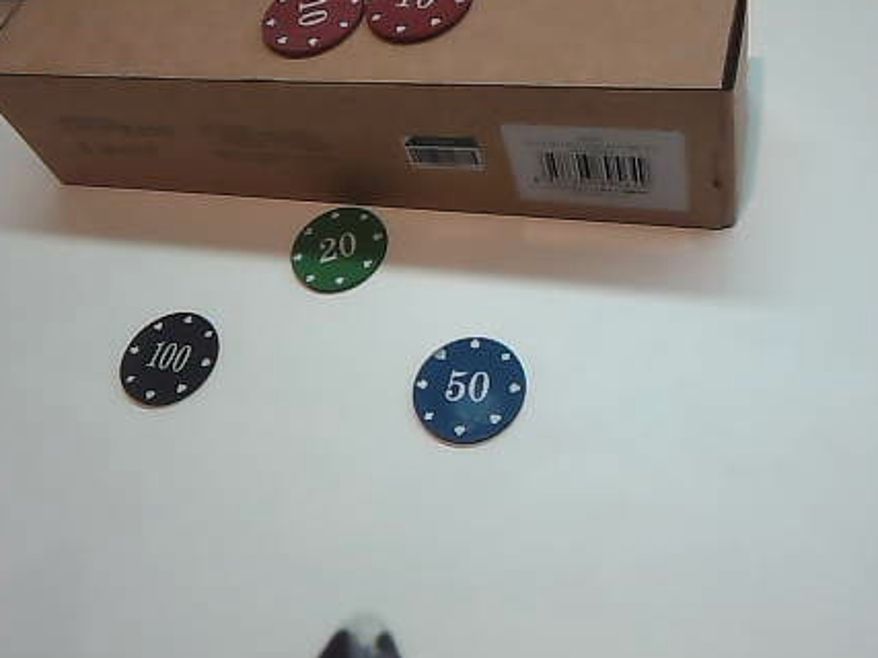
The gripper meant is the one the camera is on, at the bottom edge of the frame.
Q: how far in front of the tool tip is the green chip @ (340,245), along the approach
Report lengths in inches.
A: 9.8 inches
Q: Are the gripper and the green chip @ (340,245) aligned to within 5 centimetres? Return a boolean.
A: False
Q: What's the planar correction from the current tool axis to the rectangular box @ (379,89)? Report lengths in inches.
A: Left by 0.8 inches, down by 1.2 inches
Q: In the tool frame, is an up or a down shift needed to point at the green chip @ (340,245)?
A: Down
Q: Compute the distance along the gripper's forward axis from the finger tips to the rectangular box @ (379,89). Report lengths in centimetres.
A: 23.5 centimetres
